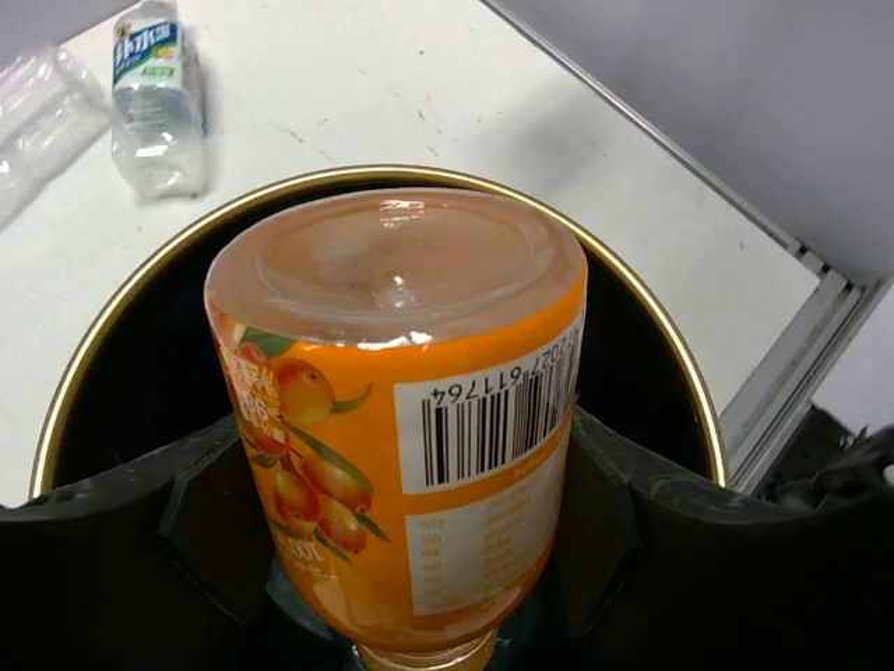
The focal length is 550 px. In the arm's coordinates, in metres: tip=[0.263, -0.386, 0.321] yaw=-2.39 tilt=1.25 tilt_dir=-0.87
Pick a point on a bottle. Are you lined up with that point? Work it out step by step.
Bottle: pixel (157, 83)
Spot straight below the gripper: (416, 402)
Offset right in the image ≈ -0.197 m
Offset up in the image ≈ 0.324 m
Image right, in the arm's axes = (cos(yaw), sin(yaw)) = (cos(-2.39), sin(-2.39)) = (-0.731, -0.683)
Image up, in the arm's axes = (-sin(yaw), cos(yaw)) = (0.683, -0.731)
Move = offset right × image right + offset up × image up = -0.197 × (-0.731, -0.683) + 0.324 × (0.683, -0.731) = (0.365, -0.102) m
Target = tip + move = (0.263, -0.386) + (0.365, -0.102) = (0.628, -0.488) m
Distance to move = √(0.365² + (-0.102)²) = 0.379 m
Lined up (within 0.02 m)? 0.379 ≥ 0.02, so no
